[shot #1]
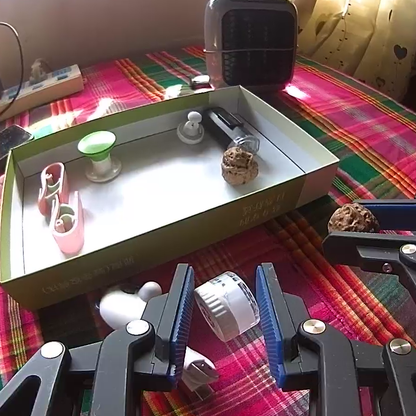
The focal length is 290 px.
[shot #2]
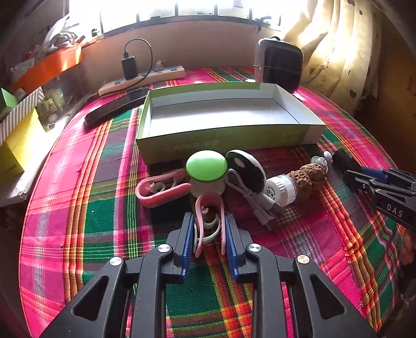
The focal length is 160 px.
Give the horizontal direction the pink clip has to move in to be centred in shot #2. Right.
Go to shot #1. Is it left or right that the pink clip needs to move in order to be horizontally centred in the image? Right.
